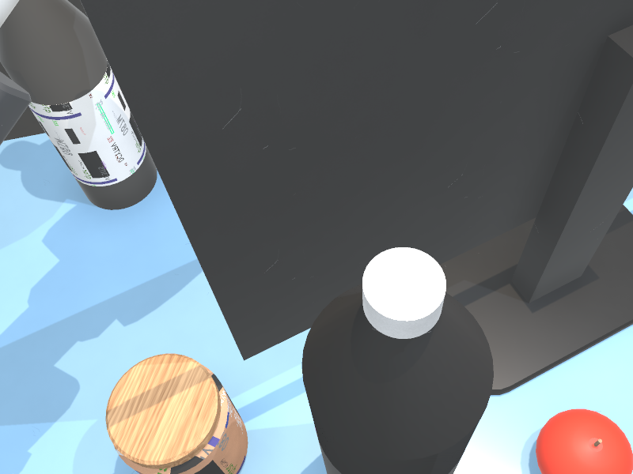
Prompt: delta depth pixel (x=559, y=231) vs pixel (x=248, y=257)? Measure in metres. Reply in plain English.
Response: My estimate is 0.116 m.

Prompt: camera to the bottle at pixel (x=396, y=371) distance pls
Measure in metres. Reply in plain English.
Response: Looks like 0.250 m.

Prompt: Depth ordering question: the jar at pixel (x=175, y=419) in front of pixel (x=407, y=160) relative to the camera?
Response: No.

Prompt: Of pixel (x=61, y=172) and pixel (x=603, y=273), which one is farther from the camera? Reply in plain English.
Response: Pixel (x=61, y=172) is farther.

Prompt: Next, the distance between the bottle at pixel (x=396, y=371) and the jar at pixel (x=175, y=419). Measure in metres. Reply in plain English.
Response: About 0.215 m.

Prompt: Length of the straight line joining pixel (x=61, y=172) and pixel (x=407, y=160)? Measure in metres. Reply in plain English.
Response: That's roughly 0.463 m.

